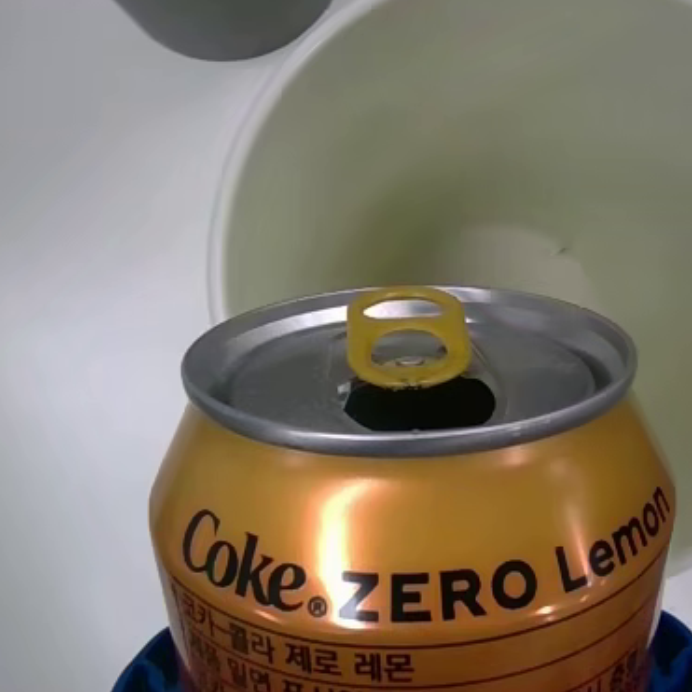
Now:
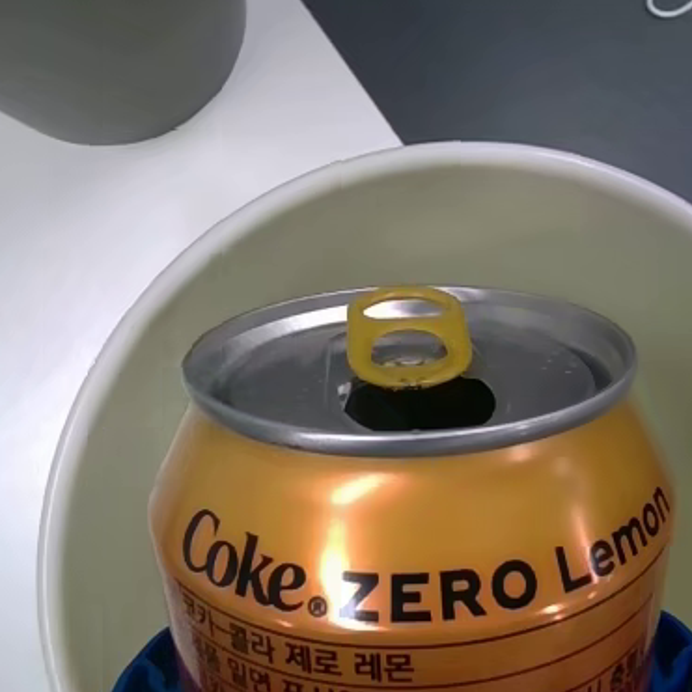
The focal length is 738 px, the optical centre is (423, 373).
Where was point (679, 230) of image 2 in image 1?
out of view
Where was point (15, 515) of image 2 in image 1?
[130, 373]
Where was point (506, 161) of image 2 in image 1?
out of view
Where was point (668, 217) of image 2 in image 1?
out of view
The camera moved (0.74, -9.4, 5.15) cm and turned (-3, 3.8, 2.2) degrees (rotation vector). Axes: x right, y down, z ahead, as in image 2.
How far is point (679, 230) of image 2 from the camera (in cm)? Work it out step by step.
Same point in image 1: out of view, so can't triangulate
Depth ≈ 18.2 cm
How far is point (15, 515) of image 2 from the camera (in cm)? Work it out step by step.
Same point in image 1: (130, 373)
Lens distortion: small
Without the rotation = (130, 373) rotated by (3, -3.8, -2.2) degrees = (71, 346)
Parallax in y = 346 − 515 = -169 px
Pixels from centre = 346 − 373 = -27 px
Depth = (focal length × move down − pixels from centre × move ahead) / parallax = (738 × (-9.4) − (-27) × 5.15) / (-169) = (-6937.2 − (-139.05)) / (-169) = -6798.15 / (-169) = 40.2 cm
